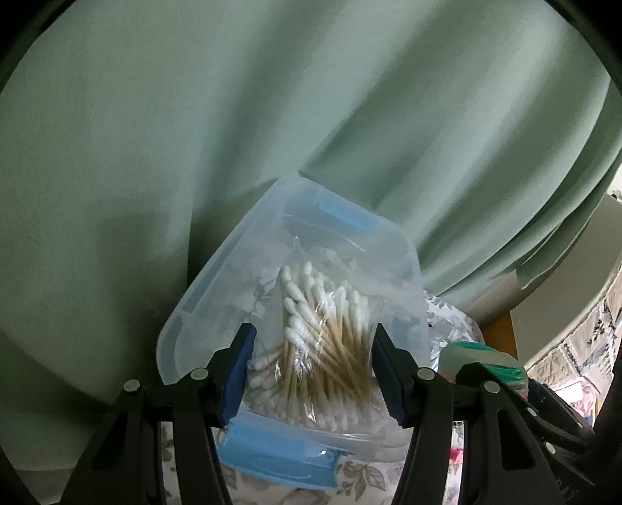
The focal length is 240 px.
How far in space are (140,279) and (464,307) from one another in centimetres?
72.4

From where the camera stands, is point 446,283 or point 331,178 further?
point 446,283

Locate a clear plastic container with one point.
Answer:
(218, 288)

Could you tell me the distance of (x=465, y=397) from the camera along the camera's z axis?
0.205 feet

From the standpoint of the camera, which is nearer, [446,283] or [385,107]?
[385,107]

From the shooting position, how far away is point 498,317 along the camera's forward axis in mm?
499

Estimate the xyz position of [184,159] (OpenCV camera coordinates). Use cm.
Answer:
(-14.1, -12.2, 22.4)

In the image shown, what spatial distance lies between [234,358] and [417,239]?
1.489ft

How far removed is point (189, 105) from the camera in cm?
17.2

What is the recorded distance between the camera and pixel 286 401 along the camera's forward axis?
9.1 cm

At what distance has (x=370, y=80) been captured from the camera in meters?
0.26

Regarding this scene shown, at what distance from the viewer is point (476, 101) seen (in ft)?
0.68

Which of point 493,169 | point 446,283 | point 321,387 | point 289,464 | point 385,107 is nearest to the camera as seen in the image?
point 321,387

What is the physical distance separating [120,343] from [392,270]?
1.346ft

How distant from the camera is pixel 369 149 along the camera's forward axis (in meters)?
0.33

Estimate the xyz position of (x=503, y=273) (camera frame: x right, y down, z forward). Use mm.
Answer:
(457, 16, 426)

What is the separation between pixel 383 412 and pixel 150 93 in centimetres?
26.8

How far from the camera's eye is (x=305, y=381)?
0.10 m
